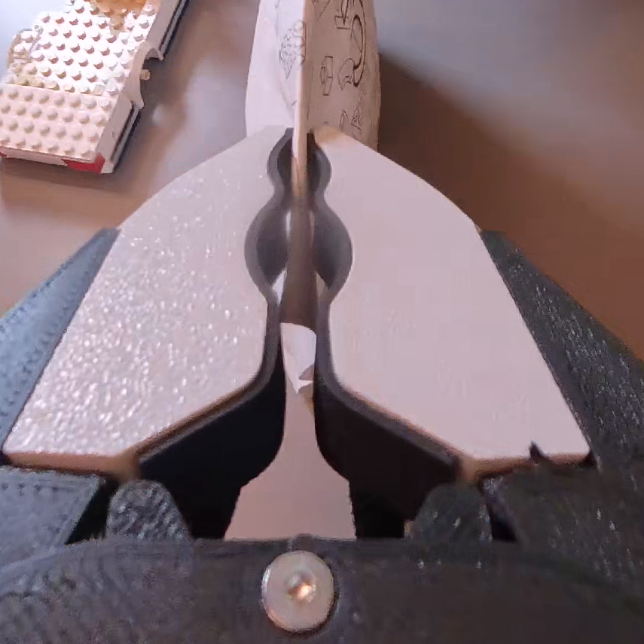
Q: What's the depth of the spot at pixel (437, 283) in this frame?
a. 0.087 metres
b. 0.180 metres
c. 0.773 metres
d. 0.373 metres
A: a.
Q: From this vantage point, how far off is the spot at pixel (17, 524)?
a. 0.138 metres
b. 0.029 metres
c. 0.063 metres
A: c.
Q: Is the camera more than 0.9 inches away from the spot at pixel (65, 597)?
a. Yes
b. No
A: a.
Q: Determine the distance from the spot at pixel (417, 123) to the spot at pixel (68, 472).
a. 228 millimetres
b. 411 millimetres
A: a.
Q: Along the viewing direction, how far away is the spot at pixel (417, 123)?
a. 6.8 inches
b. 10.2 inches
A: b.
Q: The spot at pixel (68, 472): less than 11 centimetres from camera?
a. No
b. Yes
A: b.
